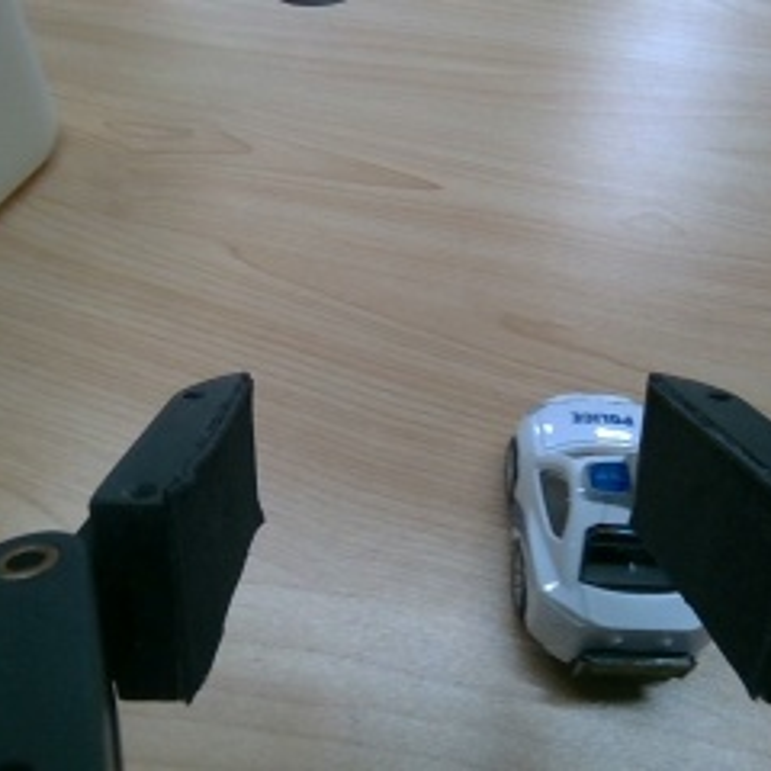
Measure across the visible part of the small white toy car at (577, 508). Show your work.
Real span ≈ 6.3 cm
Edges: (546, 399), (627, 677)
Span in the image = √((627 − 546)² + (677 − 399)²) = 290 px
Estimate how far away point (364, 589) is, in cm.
16.1
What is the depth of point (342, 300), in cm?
21.3
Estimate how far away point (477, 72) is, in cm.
28.8
